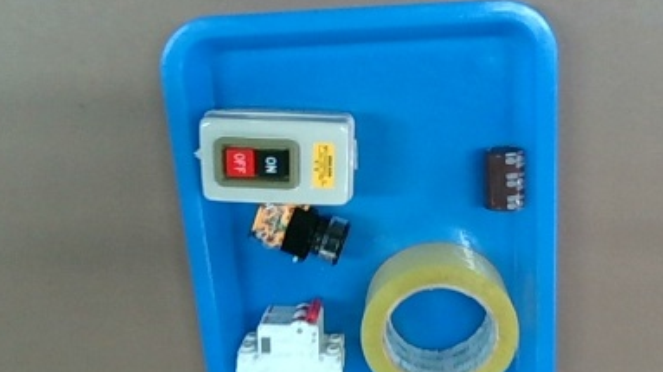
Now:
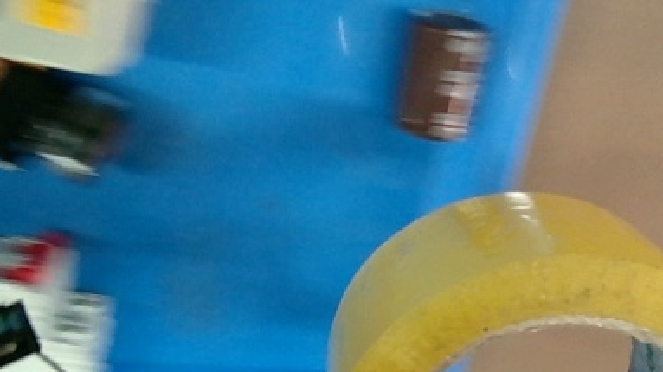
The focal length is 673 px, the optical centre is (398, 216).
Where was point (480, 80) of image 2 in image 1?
[522, 175]
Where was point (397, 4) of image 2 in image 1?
[475, 148]
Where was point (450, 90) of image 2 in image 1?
[511, 183]
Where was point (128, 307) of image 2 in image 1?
[352, 339]
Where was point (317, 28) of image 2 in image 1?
[437, 166]
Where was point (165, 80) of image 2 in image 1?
[364, 207]
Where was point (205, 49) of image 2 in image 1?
[382, 187]
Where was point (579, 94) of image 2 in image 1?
[587, 174]
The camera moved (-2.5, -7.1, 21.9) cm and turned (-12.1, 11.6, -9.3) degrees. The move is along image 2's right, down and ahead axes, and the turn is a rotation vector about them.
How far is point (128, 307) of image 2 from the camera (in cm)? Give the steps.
Same point in image 1: (352, 339)
Lens distortion: small
With the camera's turn undone = (352, 339) rotated by (12.1, -11.6, 9.3) degrees = (205, 177)
Shift in y = 177 - 307 = -130 px
Pixels from centre = 177 - 216 = -39 px
Depth = (focal length * move down - pixels from centre * move ahead) / shift = (673 * (-7.1) - (-39) * 21.9) / (-130) = (-4778.3 - (-854.1)) / (-130) = -3924.2 / (-130) = 30.2 cm
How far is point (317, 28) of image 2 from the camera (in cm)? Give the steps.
Same point in image 1: (437, 166)
Lens distortion: small
With the camera's turn undone = (437, 166) rotated by (12.1, -11.6, 9.3) degrees = (319, 14)
Shift in y = 14 - 28 = -14 px
Pixels from centre = 14 - 216 = -202 px
Depth = (focal length * move down - pixels from centre * move ahead) / shift = (673 * (-7.1) - (-202) * 21.9) / (-14) = (-4778.3 - (-4423.8)) / (-14) = -354.5 / (-14) = 25.3 cm
